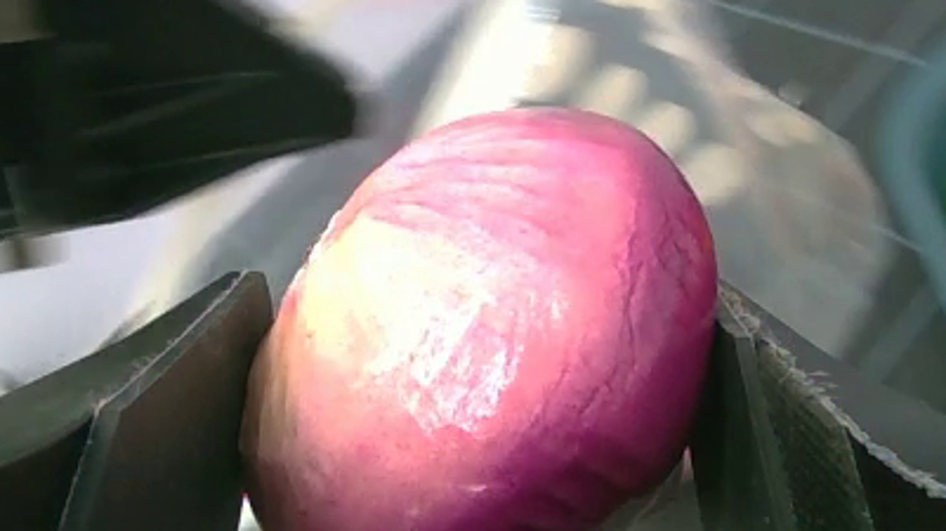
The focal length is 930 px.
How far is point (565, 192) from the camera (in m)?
0.115
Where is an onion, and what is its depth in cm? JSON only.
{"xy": [477, 374], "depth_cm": 10.2}
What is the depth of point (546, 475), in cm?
9.9
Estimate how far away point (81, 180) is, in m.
0.195
